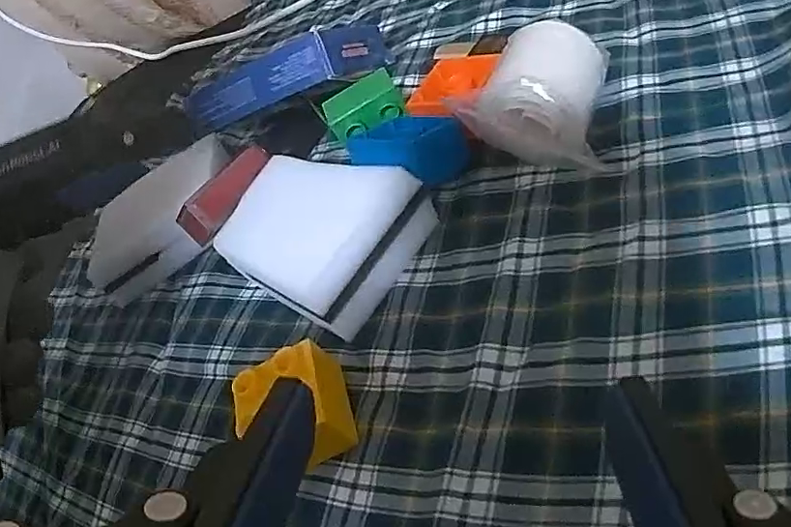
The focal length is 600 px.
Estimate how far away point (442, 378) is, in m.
0.170
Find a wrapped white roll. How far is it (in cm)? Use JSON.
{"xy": [542, 92], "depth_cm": 18.6}
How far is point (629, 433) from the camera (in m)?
0.097
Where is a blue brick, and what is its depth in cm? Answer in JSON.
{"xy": [412, 147], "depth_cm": 20.3}
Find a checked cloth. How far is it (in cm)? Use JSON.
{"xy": [663, 252], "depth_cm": 16.4}
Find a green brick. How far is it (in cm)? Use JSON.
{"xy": [360, 105], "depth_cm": 23.8}
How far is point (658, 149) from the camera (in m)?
0.190
